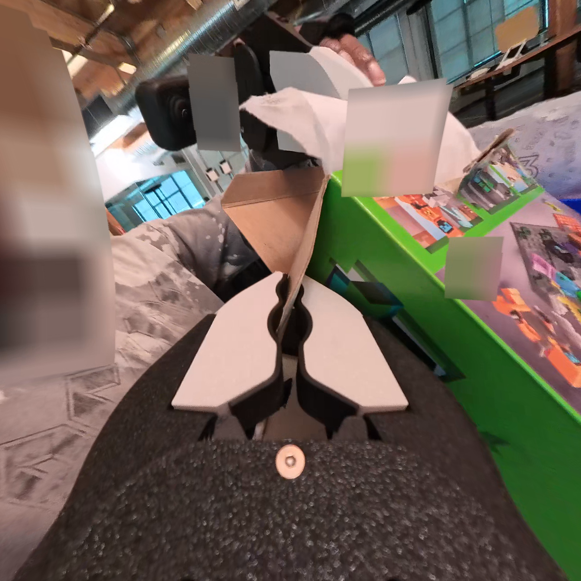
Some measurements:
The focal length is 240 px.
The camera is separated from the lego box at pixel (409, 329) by 110 millimetres.
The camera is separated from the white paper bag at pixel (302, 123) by 121 millimetres.
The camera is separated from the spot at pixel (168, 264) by 379 millimetres.
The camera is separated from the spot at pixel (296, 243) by 181 millimetres.
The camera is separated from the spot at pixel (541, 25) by 4581 millimetres.
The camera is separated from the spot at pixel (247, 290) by 109 millimetres.
